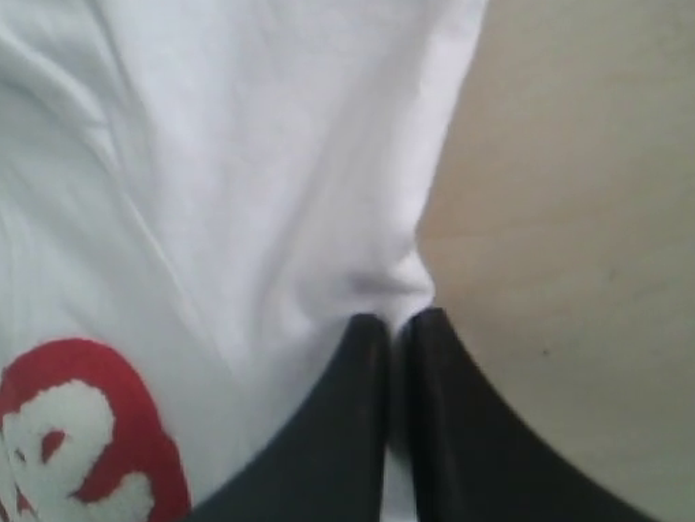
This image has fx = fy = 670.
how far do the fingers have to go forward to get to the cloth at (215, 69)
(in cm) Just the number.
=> 3.6
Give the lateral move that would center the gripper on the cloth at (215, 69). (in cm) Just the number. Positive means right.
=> -3.8
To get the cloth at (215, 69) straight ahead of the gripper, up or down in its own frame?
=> up
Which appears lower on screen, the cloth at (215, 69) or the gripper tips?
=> the gripper tips
